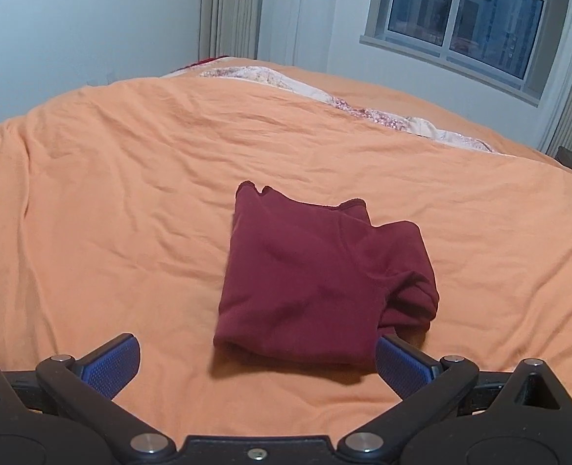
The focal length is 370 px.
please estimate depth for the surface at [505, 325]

435 millimeters

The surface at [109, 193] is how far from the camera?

548 millimeters

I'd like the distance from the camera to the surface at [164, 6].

2294 millimeters

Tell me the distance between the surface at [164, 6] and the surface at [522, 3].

3076 millimeters

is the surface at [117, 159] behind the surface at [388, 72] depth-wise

no

